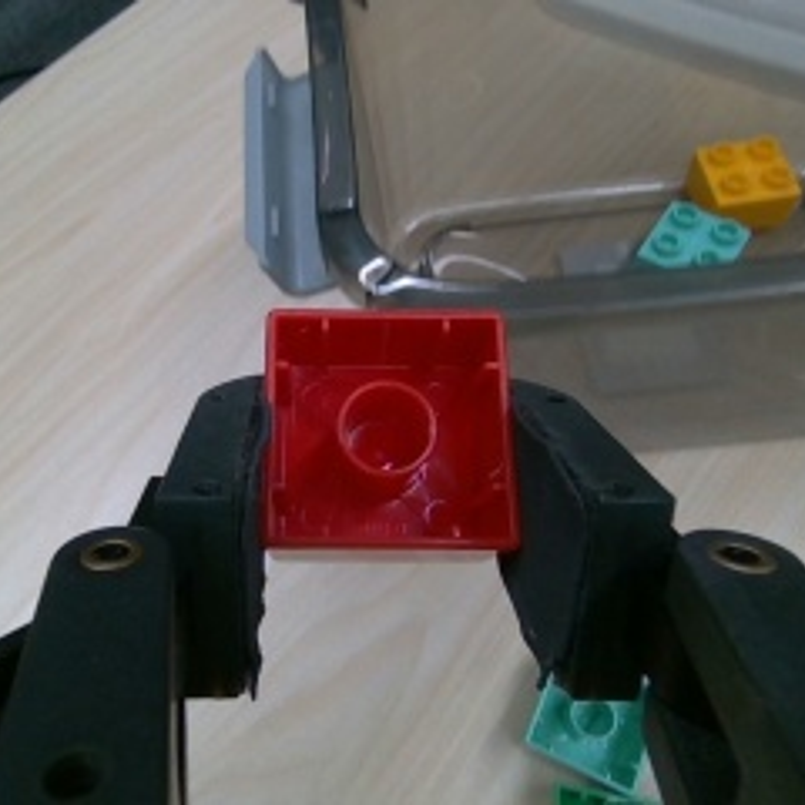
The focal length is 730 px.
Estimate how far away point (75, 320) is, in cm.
33.3
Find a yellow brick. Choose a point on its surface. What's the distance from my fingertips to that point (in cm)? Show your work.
Where the fingertips would meet: at (380, 451), depth ≈ 11.4 cm
Yellow brick: at (739, 182), depth ≈ 29.1 cm
Forward = object depth − fingertip depth = 29.1 − 11.4 = 17.7 cm
Right of the fingertips ≈ 16.0 cm
Down from the fingertips ≈ -9.6 cm
Total distance = √(forward² + right² + down²) = √(17.7² + 16.0² + (-9.6)²) = 25.7 cm
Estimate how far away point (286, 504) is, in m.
0.10
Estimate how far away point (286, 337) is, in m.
0.11
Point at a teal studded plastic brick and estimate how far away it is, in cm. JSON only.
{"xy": [695, 239], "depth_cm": 28.2}
